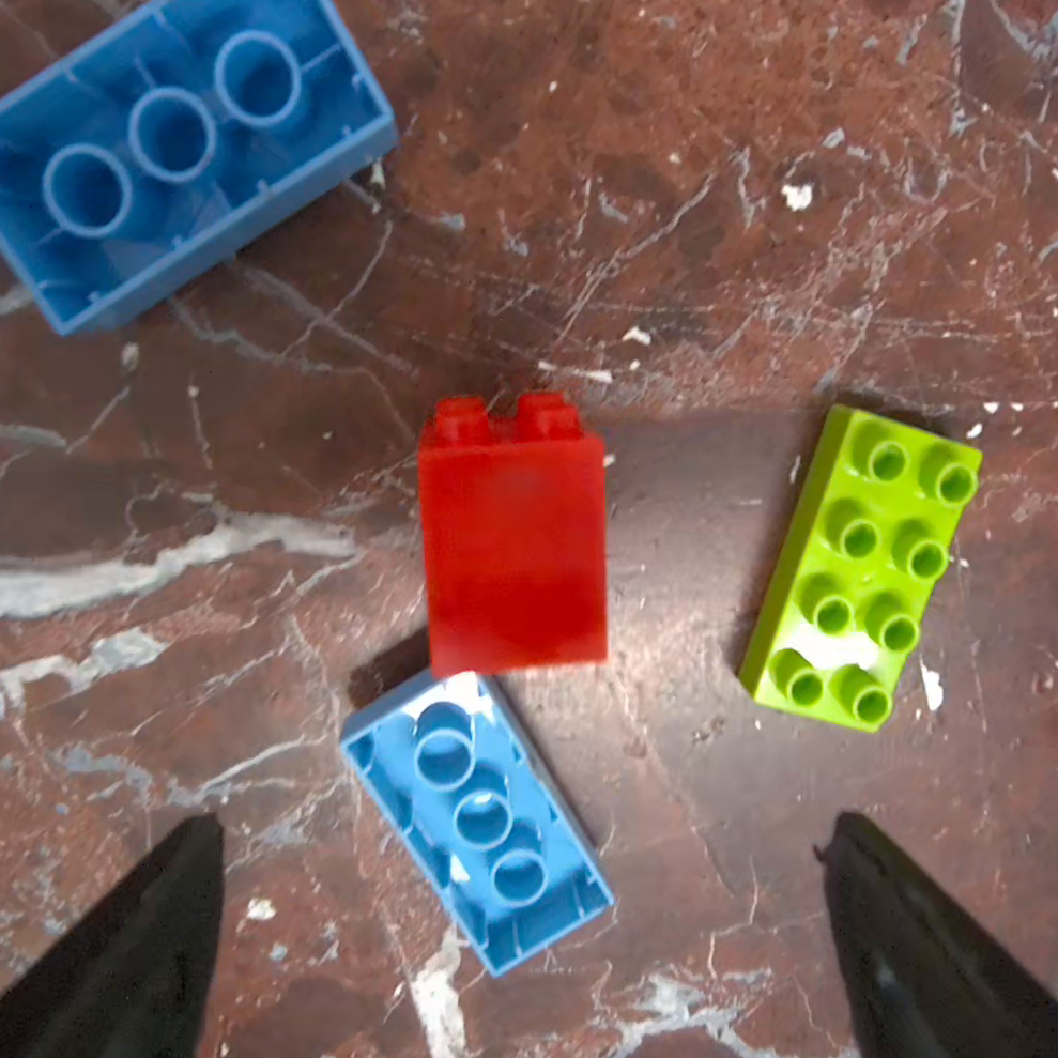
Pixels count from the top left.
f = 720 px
Discarding the one that sits lower in the picture, which of the blue lego located at (476, 833) or the red lego located at (514, 545) is kept?
A. the red lego
B. the blue lego

A

If a vertical line is drawn on the image halfway between the blue lego located at (476, 833) and the green lego located at (861, 566), is the blue lego located at (476, 833) to its left or right?
A. left
B. right

A

From the camera's view, does putting your hand on the left side of the green lego located at (861, 566) and pushing move the green lego located at (861, 566) toward the blue lego located at (476, 833)?
A. no
B. yes

A

If a horizontal line sweeps up the photo from its bottom edge, which would it touch first, the blue lego located at (476, 833) or the red lego located at (514, 545)?
A. the red lego
B. the blue lego

B

